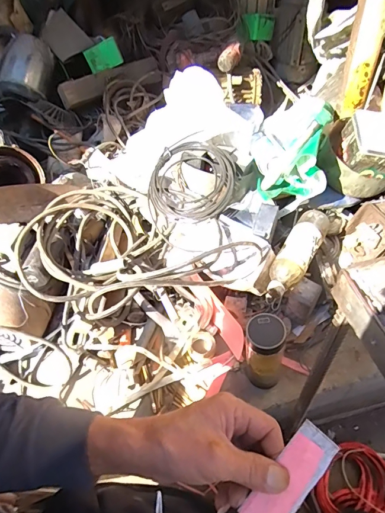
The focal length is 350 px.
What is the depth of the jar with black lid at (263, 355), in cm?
63.6
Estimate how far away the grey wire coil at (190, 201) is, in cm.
77.0
